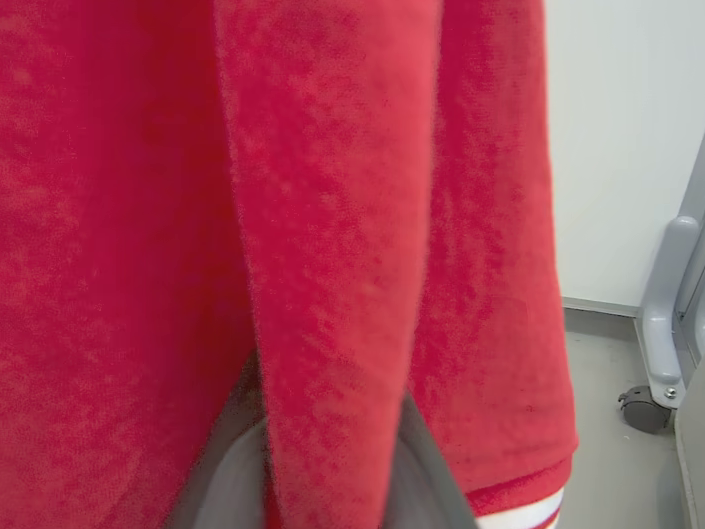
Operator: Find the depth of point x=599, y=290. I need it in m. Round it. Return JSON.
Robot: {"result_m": 0.81}
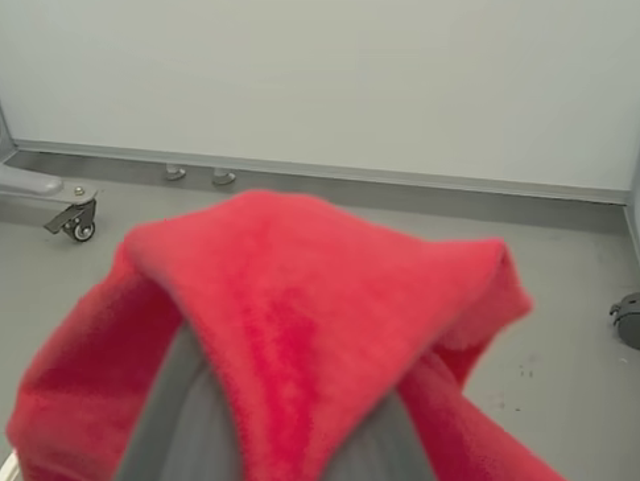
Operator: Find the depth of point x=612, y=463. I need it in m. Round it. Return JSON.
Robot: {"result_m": 0.63}
